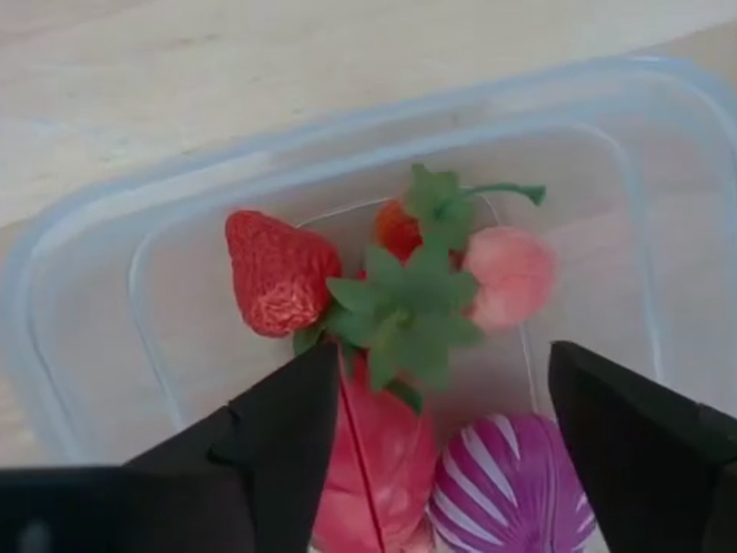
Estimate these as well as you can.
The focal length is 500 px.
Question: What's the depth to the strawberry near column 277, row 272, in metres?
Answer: ~0.133 metres

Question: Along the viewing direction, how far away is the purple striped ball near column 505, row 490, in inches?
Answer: ~5.5 inches

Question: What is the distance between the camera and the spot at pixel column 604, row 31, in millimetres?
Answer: ~146 millimetres

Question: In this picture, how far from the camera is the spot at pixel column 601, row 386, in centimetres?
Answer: ~8.0 centimetres

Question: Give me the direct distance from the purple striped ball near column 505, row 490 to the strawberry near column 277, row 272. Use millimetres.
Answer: ~89 millimetres

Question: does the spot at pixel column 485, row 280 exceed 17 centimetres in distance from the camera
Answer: No

